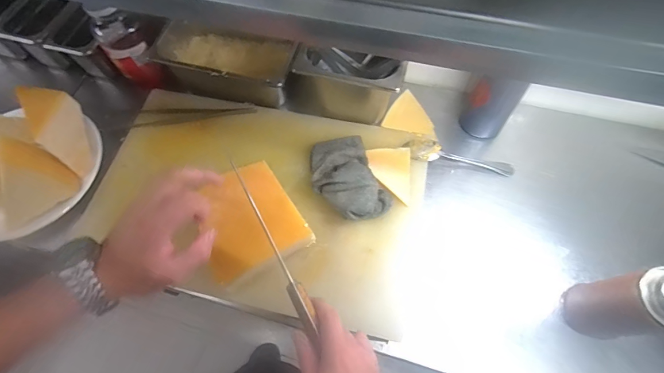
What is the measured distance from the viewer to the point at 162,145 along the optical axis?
641 mm

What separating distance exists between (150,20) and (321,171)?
426 millimetres

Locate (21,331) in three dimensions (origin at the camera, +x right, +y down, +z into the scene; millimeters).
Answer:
(-273, 128, 314)

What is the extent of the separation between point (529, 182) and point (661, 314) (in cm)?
27.7

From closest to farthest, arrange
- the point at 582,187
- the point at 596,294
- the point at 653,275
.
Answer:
the point at 653,275
the point at 596,294
the point at 582,187

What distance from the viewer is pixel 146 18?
2.134 ft

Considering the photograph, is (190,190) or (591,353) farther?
(591,353)

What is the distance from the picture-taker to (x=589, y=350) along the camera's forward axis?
1.667 ft

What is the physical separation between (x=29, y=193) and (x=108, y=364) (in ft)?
3.403

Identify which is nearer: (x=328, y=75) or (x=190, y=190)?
(x=190, y=190)

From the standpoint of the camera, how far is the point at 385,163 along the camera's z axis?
23.73 inches

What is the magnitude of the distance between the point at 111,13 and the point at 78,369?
1.321 m

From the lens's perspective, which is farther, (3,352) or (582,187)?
(582,187)

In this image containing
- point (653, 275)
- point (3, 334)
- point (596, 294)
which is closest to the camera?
point (3, 334)

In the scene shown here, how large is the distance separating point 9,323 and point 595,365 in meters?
0.689

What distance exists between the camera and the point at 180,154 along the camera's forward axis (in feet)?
2.061

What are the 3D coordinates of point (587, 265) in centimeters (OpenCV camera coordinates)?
(38.4, 11.9, 53.7)

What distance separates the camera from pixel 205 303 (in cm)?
140.0

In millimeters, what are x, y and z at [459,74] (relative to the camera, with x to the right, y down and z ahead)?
(253, -221, 707)

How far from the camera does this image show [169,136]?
2.133 feet

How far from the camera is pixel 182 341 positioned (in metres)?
1.369

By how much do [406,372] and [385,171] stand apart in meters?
1.017

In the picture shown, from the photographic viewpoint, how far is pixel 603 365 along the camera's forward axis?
1.644ft
